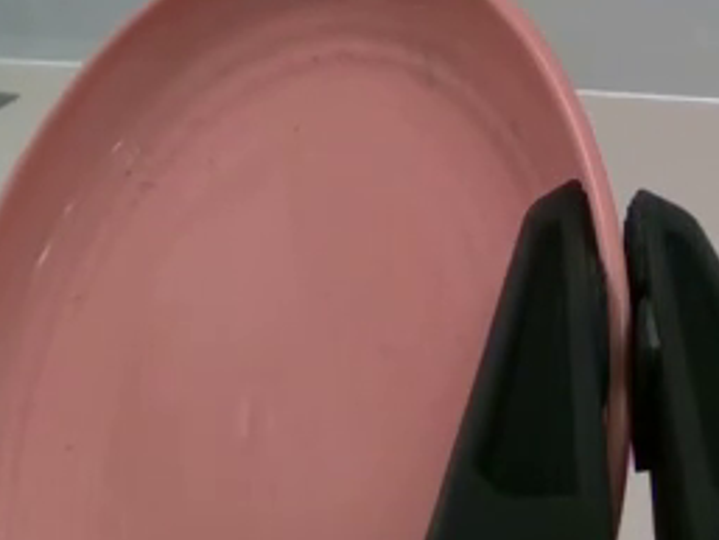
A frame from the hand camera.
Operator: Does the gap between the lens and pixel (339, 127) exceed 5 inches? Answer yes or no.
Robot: Yes.
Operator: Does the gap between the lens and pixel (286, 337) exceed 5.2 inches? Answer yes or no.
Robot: Yes.
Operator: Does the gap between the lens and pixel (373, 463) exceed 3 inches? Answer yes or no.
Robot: Yes.
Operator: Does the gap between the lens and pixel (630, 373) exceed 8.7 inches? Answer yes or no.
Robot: No.
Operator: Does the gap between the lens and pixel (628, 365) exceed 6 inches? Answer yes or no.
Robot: No.
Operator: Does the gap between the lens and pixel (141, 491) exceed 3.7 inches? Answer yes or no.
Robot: Yes.
